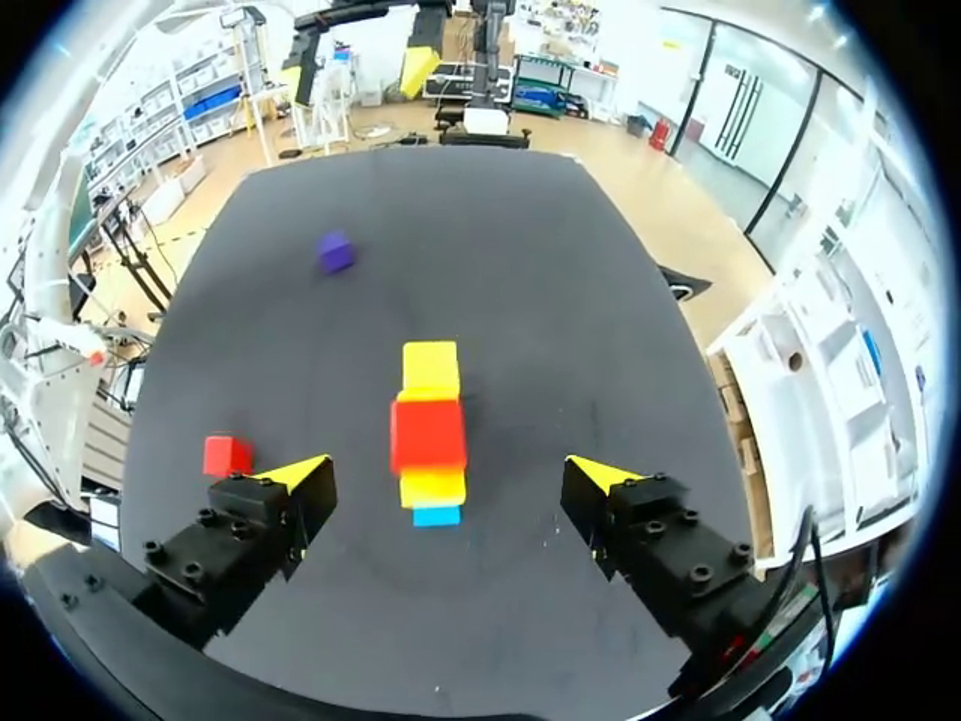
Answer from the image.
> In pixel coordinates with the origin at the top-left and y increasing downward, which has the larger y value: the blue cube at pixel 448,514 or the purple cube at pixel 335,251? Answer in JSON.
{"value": "the blue cube"}
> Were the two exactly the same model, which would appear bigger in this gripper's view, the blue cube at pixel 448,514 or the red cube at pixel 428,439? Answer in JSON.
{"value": "the red cube"}
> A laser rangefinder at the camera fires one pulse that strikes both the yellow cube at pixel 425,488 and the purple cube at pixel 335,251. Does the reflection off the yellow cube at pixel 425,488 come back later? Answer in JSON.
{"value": "no"}
